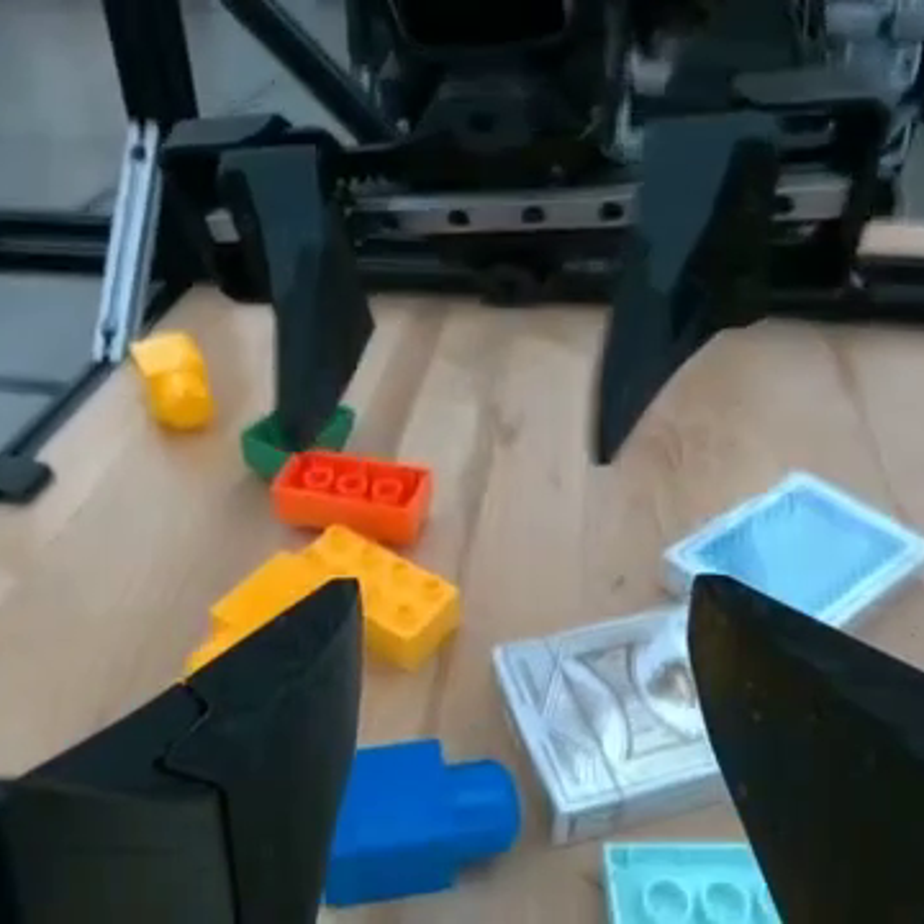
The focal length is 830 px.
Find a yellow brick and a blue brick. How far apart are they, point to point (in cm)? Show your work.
Yellow brick: pixel (414, 601), depth ≈ 30.8 cm
Blue brick: pixel (429, 809), depth ≈ 23.0 cm
Difference in the image plane ≈ 4.5 cm
Depth difference = 30.8 − 23.0 = 7.8 cm
Distance = √(difference in the image plane² + depth difference²) = √(4.5² + 7.8²) = 9.0 cm
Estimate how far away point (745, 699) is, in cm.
8.9
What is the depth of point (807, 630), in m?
0.086
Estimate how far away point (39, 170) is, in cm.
262.5
